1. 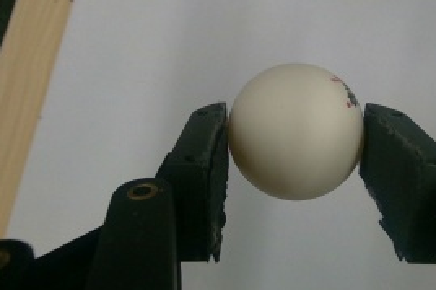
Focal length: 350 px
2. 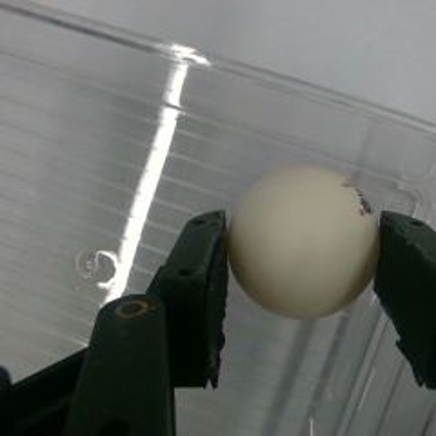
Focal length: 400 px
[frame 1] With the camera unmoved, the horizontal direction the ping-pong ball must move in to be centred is left.
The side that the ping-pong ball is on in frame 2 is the right.
